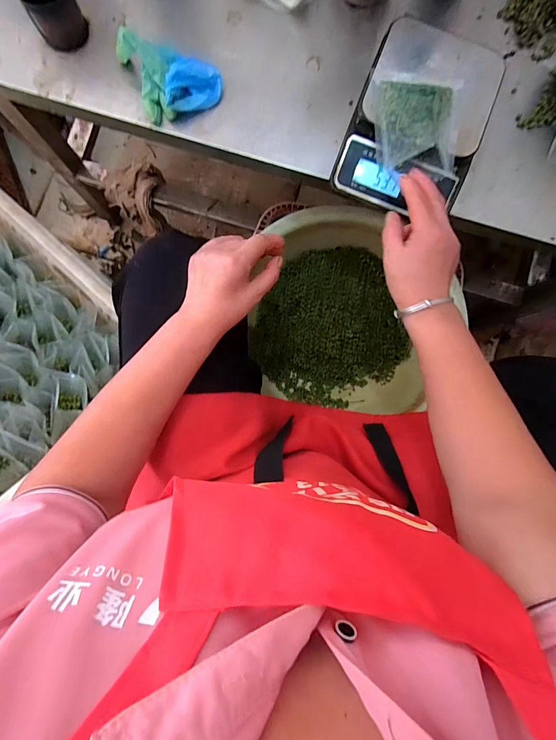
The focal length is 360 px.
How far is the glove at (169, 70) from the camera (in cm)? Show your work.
Endpoints: (115, 49), (222, 96)
Physical span: about 14.3 cm
Span in pixels = sqrt((222 - 115)^2 + (96 - 49)^2) = 117 px
Distance = focal length * physical span / span in pixels = 360 * 14.3 / 117 = 44.0 cm
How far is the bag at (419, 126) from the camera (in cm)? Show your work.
Endpoints: (399, 79), (399, 168)
Physical span: about 9.9 cm
Span in pixels = 168 - 79 = 89 px
Distance = focal length * physical span / span in pixels = 360 * 9.9 / 89 = 40.0 cm
